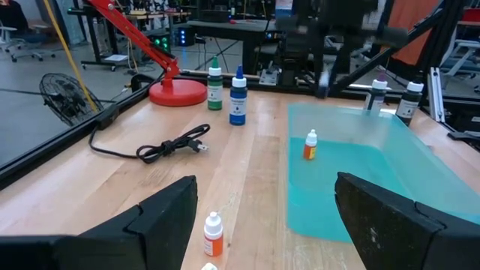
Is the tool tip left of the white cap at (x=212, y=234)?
no
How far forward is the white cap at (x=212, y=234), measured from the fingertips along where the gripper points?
97mm
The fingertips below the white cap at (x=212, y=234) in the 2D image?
no
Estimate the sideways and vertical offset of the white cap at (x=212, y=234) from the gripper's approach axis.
left: 40mm and down: 118mm
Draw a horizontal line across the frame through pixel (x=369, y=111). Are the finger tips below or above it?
below
